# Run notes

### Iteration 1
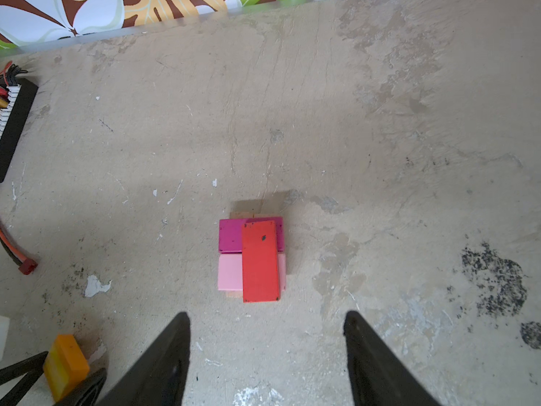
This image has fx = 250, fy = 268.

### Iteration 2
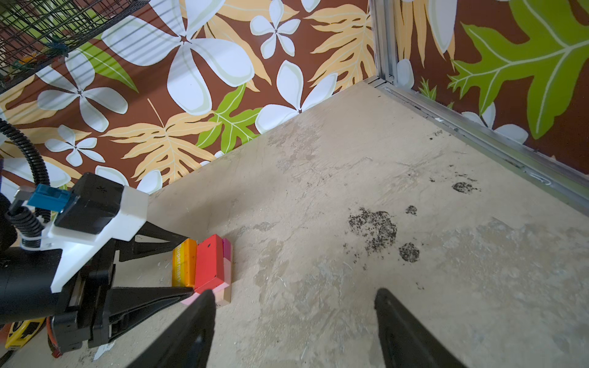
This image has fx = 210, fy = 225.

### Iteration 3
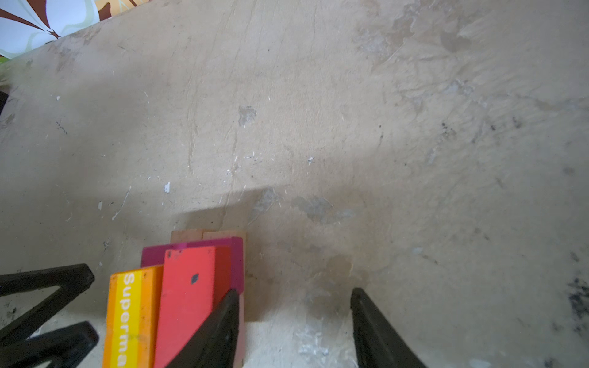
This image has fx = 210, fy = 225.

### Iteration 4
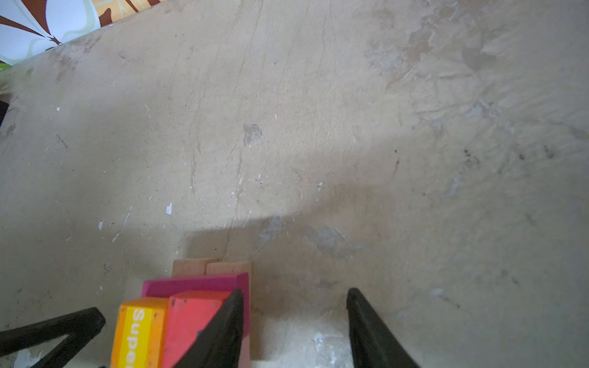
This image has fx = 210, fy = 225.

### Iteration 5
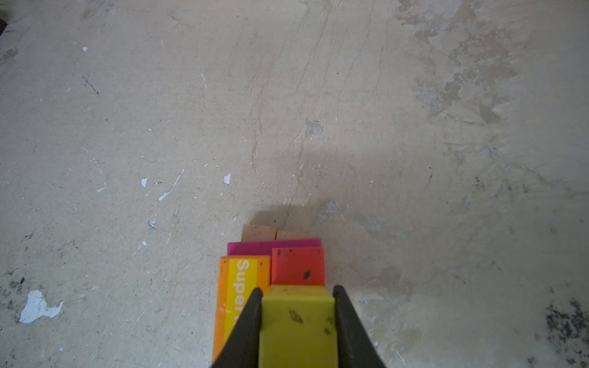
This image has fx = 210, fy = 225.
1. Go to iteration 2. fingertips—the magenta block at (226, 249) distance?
0.203 meters
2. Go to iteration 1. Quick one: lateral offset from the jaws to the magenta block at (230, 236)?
0.030 meters left
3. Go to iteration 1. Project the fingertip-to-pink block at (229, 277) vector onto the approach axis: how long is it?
0.099 meters
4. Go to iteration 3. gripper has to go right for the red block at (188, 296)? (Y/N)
N
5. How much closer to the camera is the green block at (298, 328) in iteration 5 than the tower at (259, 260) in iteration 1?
0.125 meters
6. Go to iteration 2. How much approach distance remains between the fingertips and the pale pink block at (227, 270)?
0.120 meters
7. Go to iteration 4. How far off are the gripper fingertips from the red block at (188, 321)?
0.046 meters
